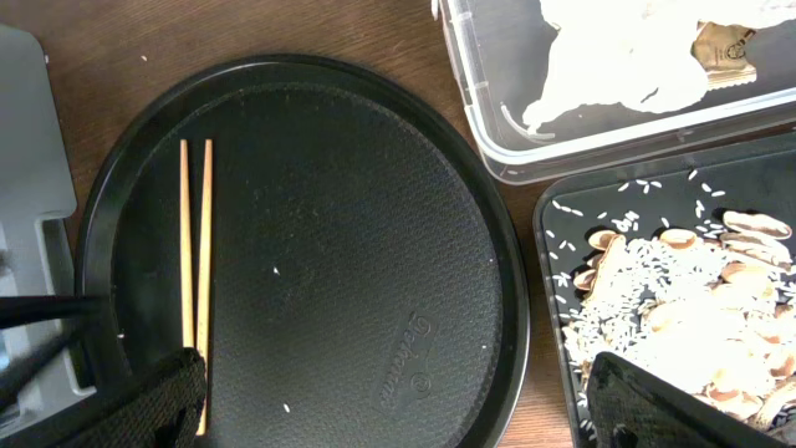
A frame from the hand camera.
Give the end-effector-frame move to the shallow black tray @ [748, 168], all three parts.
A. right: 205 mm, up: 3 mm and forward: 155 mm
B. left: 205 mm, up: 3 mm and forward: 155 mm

A

